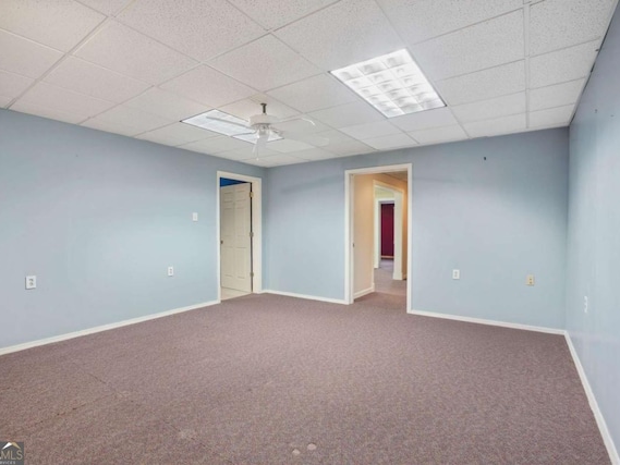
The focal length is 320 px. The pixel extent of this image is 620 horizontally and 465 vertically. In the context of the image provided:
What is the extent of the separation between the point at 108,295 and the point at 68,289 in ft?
1.43

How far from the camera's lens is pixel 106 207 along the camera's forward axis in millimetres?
3720

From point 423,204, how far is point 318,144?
5.61 ft

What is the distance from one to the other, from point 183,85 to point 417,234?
351 cm

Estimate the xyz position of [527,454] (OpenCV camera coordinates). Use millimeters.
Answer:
(1179, 1204, 1738)

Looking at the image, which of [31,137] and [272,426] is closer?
[272,426]

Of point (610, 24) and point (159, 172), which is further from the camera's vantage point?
point (159, 172)

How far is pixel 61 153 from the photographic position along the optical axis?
3347mm

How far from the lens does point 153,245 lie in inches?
166

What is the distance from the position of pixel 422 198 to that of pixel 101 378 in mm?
4197

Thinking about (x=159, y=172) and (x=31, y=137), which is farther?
(x=159, y=172)

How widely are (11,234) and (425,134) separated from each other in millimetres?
4592

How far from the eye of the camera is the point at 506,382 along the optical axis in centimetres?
254

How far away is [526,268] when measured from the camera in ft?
12.7

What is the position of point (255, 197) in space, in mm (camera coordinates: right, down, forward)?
(-1036, -662, 5954)

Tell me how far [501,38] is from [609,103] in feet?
2.35

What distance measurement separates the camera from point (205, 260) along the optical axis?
4.90 meters

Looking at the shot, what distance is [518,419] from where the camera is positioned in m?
2.05

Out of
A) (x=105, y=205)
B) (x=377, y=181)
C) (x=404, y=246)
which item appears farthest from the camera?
(x=404, y=246)

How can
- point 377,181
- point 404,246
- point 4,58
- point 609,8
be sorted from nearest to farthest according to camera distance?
point 609,8 → point 4,58 → point 377,181 → point 404,246

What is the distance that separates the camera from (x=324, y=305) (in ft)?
16.6

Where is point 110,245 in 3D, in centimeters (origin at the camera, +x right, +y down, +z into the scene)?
(-242, 16, 377)

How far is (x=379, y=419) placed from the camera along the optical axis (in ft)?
6.67
